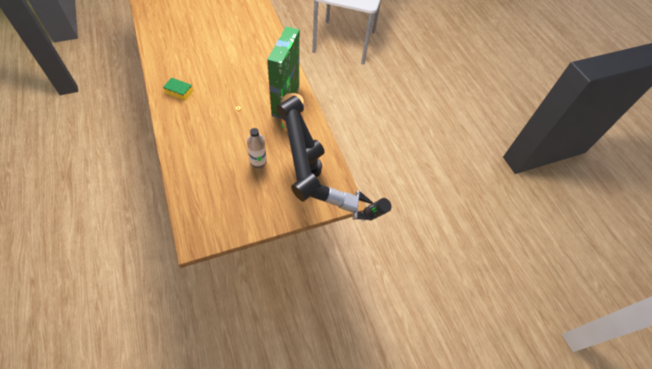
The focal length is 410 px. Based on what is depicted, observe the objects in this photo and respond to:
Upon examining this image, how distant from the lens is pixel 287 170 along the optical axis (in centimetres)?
154.0

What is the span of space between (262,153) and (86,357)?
1337 millimetres

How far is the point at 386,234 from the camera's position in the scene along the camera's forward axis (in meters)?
2.334

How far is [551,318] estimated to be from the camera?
213.2 cm

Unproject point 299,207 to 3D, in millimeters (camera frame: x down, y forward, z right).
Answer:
(83, 1457, -94)

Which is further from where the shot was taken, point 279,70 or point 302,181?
point 279,70

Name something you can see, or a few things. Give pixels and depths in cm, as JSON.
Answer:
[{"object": "box", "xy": [284, 68], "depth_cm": 146.6}, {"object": "sponge", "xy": [177, 88], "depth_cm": 167.5}, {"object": "bottle", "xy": [377, 208], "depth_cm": 130.1}]

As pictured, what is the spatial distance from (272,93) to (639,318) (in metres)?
1.693

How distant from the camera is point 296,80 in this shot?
1689 mm

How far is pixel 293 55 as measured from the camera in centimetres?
154.0

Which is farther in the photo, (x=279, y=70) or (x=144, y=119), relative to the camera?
(x=144, y=119)

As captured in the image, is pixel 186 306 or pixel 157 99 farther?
pixel 186 306

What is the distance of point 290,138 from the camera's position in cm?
131.9

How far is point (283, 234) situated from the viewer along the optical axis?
140.5cm

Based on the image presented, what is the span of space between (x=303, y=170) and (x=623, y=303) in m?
2.020

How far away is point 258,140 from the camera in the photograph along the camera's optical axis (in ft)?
4.669

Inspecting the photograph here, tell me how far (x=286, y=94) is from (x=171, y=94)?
488 mm

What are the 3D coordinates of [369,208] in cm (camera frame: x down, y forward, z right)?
(7.9, 133.8, 14.1)
